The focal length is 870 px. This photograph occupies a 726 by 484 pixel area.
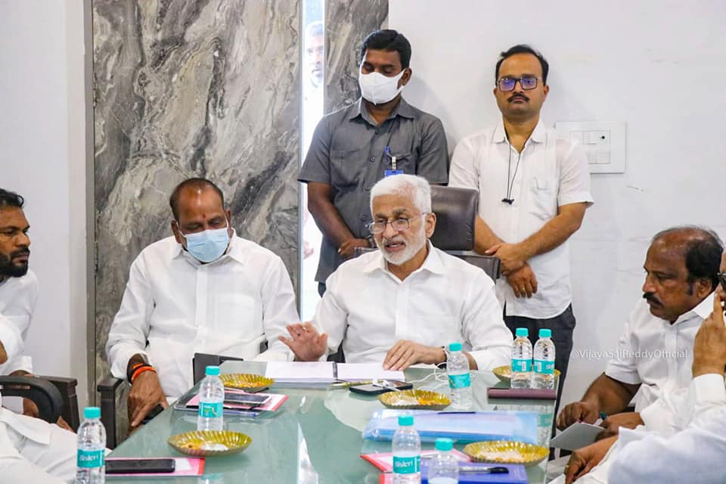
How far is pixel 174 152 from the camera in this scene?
15.6 feet

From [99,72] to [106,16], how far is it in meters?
0.30

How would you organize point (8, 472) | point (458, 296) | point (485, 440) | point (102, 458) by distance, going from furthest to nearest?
point (458, 296), point (8, 472), point (485, 440), point (102, 458)

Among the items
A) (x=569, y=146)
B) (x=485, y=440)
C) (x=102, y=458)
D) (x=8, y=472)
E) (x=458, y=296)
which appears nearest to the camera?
(x=102, y=458)

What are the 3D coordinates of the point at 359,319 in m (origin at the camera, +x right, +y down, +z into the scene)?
(-0.01, 0.30, 3.34)

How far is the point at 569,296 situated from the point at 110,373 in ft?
6.87

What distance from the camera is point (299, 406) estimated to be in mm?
2361

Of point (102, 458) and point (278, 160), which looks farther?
point (278, 160)

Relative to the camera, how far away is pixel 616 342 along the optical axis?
14.3ft

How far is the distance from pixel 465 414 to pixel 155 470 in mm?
756

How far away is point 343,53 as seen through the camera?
453 centimetres

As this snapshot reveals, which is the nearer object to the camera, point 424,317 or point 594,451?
point 594,451

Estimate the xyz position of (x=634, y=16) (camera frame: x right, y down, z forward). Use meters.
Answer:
(1.30, -1.09, 4.20)

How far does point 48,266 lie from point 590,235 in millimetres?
2853

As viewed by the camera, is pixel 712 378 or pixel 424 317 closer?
pixel 712 378

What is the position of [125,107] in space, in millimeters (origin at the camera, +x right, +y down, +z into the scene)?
(-1295, -735, 4762)

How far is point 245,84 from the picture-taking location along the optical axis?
4.67 m

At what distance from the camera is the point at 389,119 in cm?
413

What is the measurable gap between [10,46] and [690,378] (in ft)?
12.3

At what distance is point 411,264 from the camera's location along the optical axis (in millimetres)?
3371

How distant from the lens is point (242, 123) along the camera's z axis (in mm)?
4688

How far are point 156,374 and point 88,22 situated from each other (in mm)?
2367

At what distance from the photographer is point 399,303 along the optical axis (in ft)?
10.9
